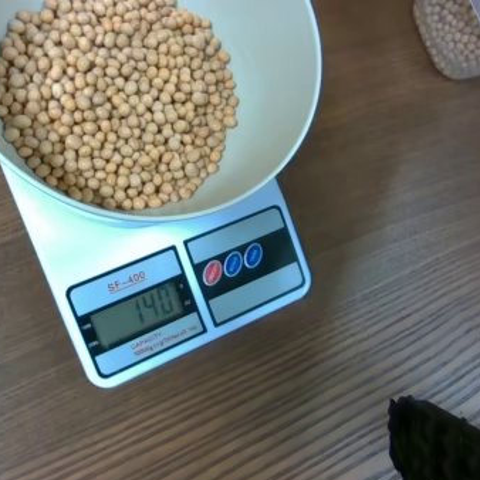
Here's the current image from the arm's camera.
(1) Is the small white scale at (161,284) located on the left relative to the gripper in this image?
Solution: yes
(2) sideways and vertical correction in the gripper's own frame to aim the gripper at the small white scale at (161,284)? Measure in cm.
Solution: 1.6 cm left, then 6.1 cm down
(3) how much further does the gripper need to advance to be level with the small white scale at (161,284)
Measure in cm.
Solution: 16.3 cm
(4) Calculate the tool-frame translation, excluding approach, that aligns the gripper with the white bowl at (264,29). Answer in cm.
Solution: 4.0 cm right, then 7.3 cm up
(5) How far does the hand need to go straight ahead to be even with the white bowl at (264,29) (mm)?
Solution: 200 mm
